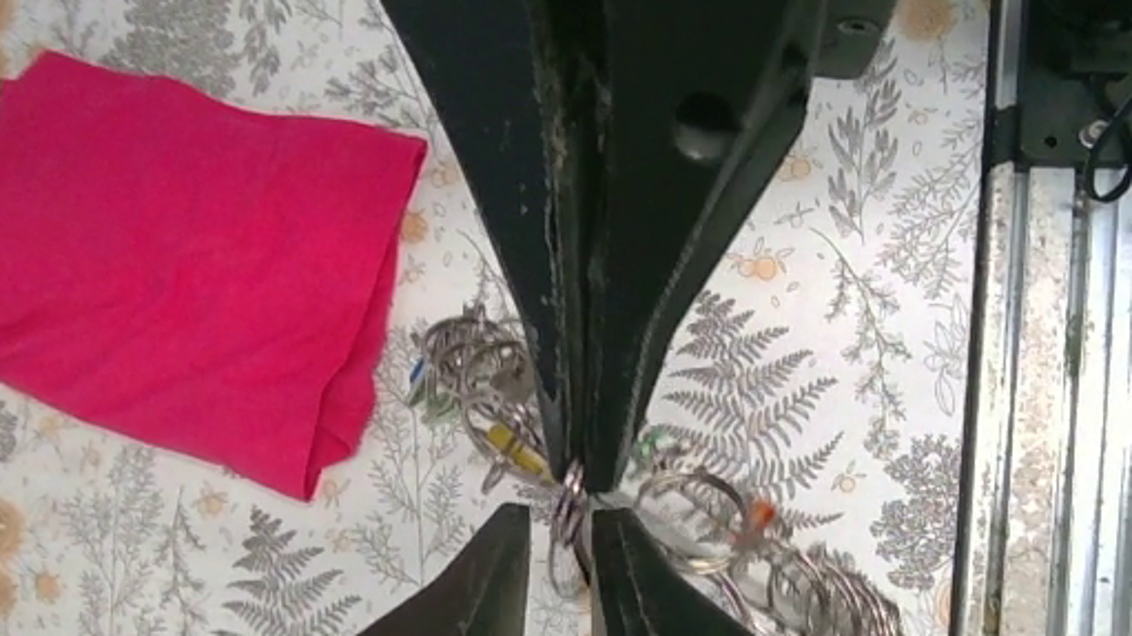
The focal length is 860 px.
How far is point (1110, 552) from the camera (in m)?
0.430
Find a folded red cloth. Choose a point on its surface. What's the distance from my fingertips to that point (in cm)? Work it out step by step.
Where the fingertips would meet: at (552, 523), depth ≈ 14.9 cm
Folded red cloth: at (173, 262), depth ≈ 52.9 cm
Forward = object depth - fingertip depth = 52.9 - 14.9 = 38.0 cm
Right of the fingertips ≈ -24.4 cm
Down from the fingertips ≈ -11.3 cm
Total distance = sqrt(forward^2 + right^2 + down^2) = sqrt(38.0^2 + (-24.4)^2 + (-11.3)^2) = 46.6 cm
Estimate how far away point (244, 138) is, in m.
0.529
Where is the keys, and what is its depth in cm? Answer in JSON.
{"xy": [760, 517], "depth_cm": 46.7}
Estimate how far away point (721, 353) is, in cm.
47.6
